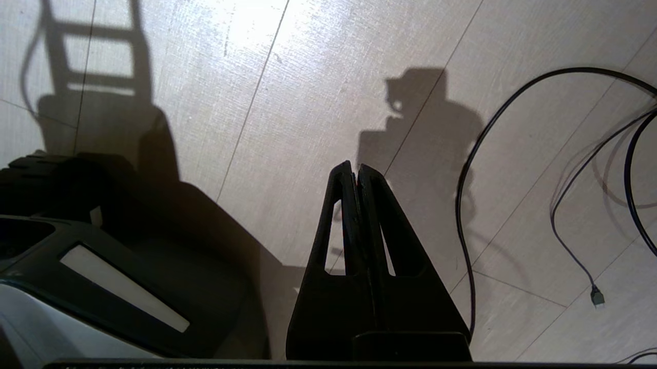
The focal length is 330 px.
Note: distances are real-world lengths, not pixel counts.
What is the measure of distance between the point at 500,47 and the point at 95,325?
48.3cm

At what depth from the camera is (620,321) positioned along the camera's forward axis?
582 mm

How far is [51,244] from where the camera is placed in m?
0.26

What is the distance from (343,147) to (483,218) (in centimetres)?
23.7

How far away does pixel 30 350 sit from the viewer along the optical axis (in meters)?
0.24

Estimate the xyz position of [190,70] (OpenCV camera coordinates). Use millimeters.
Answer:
(-171, -140, 402)

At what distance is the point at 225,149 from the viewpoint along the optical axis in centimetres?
44.5

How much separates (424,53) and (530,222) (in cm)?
30.3

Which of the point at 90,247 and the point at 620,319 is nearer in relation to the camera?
the point at 90,247

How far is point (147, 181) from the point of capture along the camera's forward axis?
1.519ft

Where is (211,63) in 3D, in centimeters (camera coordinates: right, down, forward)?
(-14.3, -14.8, 39.9)

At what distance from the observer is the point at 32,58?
394 millimetres

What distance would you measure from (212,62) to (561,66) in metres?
0.42

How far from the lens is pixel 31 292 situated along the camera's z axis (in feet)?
0.73

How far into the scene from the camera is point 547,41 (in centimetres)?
38.8

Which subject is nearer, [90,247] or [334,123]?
[90,247]

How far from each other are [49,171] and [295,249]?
0.32 metres

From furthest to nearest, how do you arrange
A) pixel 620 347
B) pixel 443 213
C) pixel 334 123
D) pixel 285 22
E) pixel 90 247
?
pixel 620 347
pixel 443 213
pixel 334 123
pixel 285 22
pixel 90 247

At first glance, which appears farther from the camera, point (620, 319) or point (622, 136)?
point (620, 319)

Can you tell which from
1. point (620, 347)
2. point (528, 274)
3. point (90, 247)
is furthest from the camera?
point (620, 347)

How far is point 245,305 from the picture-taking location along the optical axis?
1.374 feet

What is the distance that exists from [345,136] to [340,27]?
130 millimetres

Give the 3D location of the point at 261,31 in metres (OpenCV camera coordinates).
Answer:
(-0.080, -0.179, 0.384)
